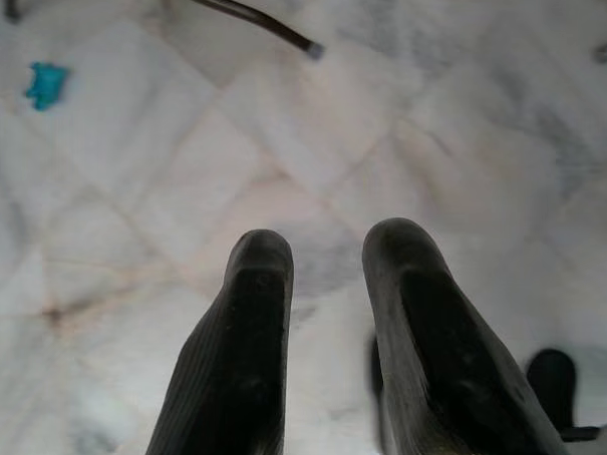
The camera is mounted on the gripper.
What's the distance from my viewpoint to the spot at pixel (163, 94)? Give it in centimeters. roughly 79.3 cm
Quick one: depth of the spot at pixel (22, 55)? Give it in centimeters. roughly 84.4 cm
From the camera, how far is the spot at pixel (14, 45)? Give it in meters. roughly 0.848 m
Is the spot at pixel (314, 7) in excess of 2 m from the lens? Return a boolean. false
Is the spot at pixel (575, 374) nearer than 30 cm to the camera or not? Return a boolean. false
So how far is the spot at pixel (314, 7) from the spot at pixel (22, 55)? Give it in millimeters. roughly 617 mm
